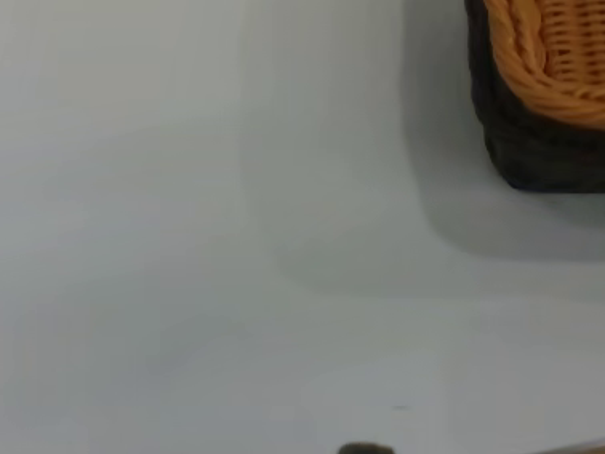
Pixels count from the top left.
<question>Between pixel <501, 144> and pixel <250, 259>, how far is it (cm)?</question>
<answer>14.1</answer>
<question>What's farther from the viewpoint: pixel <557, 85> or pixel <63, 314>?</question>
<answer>pixel <63, 314></answer>
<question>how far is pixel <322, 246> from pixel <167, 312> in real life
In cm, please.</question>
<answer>9.0</answer>
